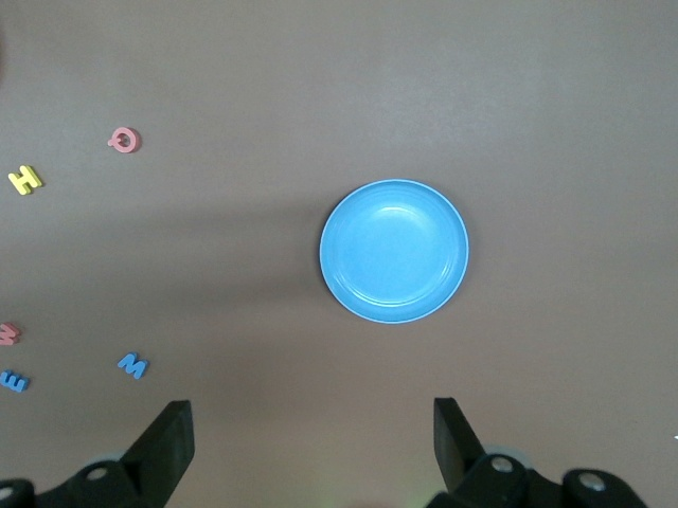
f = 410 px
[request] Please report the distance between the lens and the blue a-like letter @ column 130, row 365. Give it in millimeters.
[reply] about 613 mm
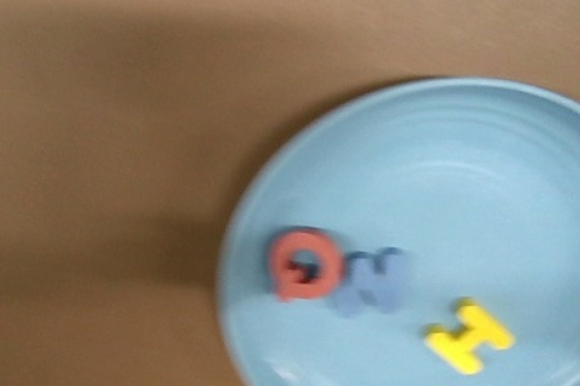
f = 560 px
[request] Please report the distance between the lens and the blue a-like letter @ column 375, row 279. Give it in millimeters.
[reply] about 257 mm
